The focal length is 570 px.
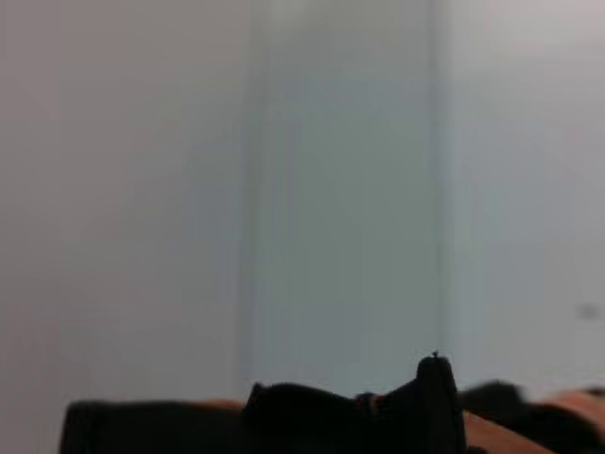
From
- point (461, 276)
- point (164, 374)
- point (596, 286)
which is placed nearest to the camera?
point (164, 374)

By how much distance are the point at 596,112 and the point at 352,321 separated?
430 millimetres

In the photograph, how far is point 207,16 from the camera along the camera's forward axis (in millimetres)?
614

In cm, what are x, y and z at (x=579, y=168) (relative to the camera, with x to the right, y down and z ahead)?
(37.4, -8.1, 76.9)

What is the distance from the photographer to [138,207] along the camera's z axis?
1.695 ft

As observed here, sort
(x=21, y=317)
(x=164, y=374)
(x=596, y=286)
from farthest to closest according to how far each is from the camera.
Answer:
(x=596, y=286), (x=164, y=374), (x=21, y=317)

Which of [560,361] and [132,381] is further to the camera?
[560,361]

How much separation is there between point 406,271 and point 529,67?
35.6 cm

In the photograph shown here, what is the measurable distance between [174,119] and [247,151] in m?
0.09

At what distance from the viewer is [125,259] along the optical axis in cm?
49.9

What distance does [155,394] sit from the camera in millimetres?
501

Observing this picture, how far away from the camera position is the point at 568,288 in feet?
2.46

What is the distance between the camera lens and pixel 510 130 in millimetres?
842

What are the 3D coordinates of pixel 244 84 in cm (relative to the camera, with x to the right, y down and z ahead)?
(-5.7, -15.9, 63.2)

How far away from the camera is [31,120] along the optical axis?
465mm

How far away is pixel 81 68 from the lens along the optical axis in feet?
1.65

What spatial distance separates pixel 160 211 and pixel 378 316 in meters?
0.32

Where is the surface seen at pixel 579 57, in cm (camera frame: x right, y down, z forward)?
(38.9, -23.7, 79.7)

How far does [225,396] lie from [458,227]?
46.9 centimetres

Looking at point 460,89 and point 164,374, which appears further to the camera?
point 460,89

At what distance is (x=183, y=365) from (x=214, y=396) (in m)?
0.05

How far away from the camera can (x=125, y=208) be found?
50.8 centimetres

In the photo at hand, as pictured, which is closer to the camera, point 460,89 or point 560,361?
point 560,361
